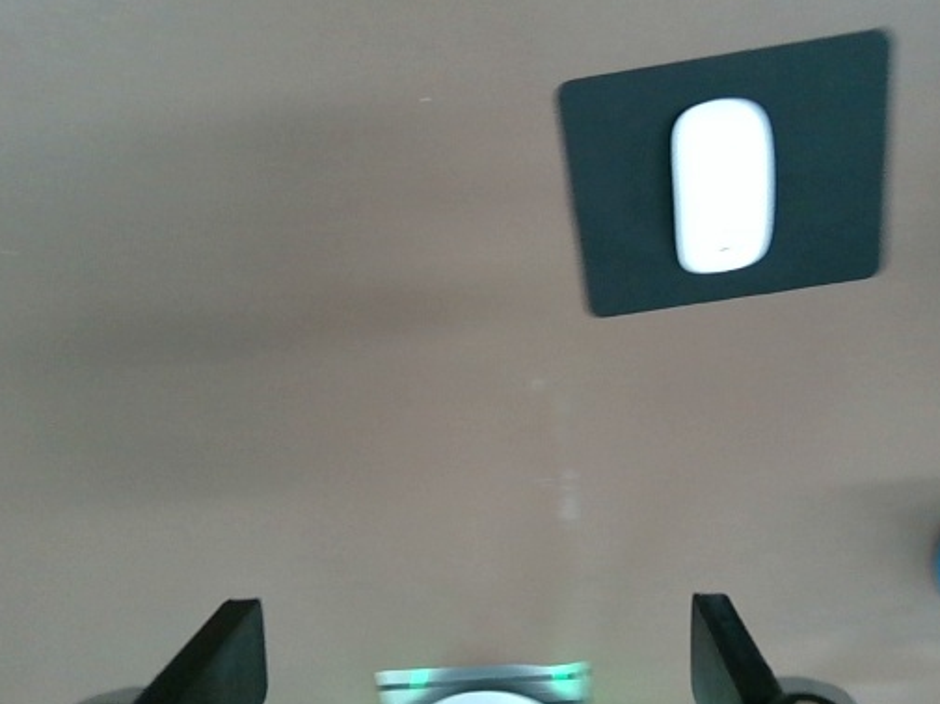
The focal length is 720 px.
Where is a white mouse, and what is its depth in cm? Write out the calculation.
Location: (721, 140)
Opposite edges: (719, 99), (728, 270)
Size in pixels = sqrt((728 - 719)^2 + (270 - 99)^2) = 171 px
Real size ≈ 11.2 cm
Depth = focal length * real size / size in pixels = 720 * 11.2 / 171 = 47.2 cm
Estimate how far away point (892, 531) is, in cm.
60.0
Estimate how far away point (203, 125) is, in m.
0.450
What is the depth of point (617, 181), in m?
0.467
